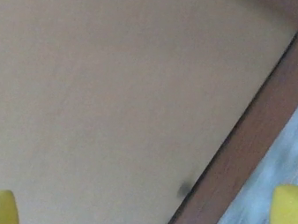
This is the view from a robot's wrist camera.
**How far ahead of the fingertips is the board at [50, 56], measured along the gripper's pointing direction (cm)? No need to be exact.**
10

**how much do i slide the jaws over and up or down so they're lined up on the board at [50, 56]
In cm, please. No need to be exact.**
5 left; 0 up

